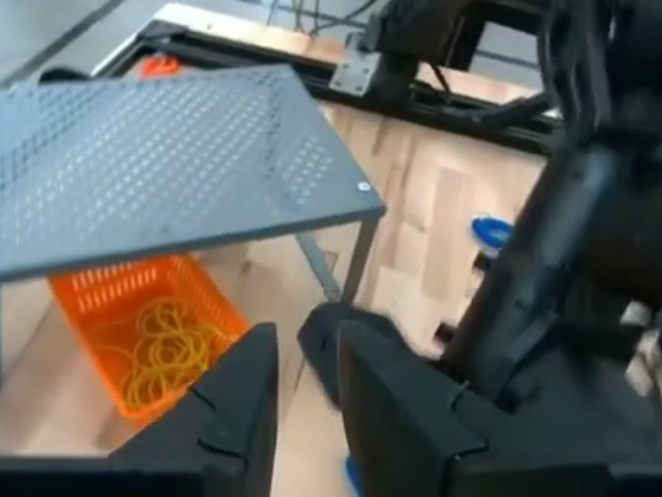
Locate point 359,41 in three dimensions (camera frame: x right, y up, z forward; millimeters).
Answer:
(40, 308, 819)

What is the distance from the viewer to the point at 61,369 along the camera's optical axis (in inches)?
16.44

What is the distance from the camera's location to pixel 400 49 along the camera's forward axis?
0.699 m

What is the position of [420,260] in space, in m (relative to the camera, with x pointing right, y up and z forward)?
(0.088, -0.012, 0.570)

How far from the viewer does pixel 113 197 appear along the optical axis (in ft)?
1.219

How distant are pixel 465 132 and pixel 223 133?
396 mm

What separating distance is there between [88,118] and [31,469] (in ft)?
1.473

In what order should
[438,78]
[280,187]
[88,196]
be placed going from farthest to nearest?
[438,78] > [280,187] > [88,196]

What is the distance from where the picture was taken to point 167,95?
0.466 metres

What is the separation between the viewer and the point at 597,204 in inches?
8.48

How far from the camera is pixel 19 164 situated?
377 mm

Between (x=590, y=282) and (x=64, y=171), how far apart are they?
1.122 feet

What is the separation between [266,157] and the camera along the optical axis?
1.411 ft

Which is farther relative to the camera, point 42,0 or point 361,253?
point 42,0

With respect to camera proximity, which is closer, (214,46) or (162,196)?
(162,196)

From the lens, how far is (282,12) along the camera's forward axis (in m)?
2.795

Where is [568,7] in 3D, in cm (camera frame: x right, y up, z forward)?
(8.9, 9.2, 21.8)

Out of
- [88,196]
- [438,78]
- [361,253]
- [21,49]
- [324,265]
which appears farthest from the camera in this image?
[21,49]

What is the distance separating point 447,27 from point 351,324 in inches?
24.34

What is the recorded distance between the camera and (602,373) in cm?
22.6

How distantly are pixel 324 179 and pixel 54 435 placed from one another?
0.917 ft

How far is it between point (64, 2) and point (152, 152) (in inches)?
106.67
